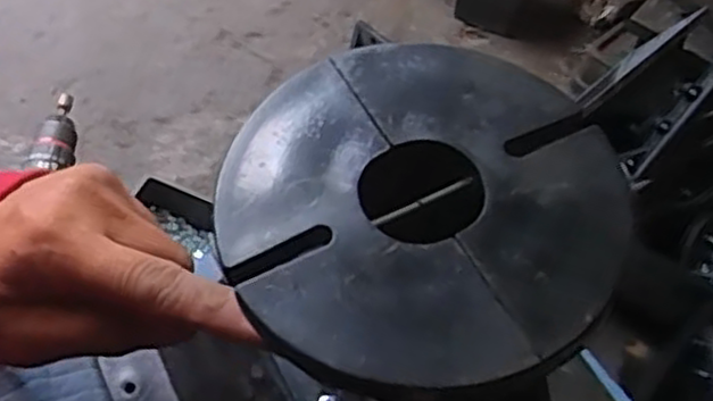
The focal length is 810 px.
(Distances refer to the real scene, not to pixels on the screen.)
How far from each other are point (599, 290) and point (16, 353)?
0.203 metres

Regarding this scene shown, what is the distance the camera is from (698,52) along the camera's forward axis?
1158mm

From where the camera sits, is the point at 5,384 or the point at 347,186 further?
the point at 5,384

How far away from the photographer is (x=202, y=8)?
4.245ft

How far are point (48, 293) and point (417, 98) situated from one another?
14.3 cm

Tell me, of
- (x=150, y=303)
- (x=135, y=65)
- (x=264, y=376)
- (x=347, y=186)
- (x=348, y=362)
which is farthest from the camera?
(x=135, y=65)

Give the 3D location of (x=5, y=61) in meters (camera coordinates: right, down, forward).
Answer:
(-0.514, -0.203, 1.185)

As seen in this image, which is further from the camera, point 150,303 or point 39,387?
point 39,387

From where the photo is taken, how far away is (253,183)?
0.238 meters

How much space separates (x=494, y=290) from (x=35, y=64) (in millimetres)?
1124

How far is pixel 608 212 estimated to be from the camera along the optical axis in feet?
0.749

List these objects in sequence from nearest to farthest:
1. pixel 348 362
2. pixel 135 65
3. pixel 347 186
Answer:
pixel 348 362
pixel 347 186
pixel 135 65

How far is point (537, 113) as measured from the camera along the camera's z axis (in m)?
0.253

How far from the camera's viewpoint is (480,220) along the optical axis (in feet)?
0.745

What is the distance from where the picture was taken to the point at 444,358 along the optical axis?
20.6 cm

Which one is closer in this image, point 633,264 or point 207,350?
point 207,350

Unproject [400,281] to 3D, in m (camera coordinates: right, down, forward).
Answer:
(0.012, 0.022, 0.218)

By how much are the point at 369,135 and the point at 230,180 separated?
4.4 centimetres

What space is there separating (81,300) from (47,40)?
3.449 feet

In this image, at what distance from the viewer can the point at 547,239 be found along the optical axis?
0.741ft

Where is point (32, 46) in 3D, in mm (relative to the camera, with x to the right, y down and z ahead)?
(-484, -231, 1211)

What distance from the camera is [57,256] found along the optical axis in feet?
0.895

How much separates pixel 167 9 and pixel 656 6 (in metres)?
0.752
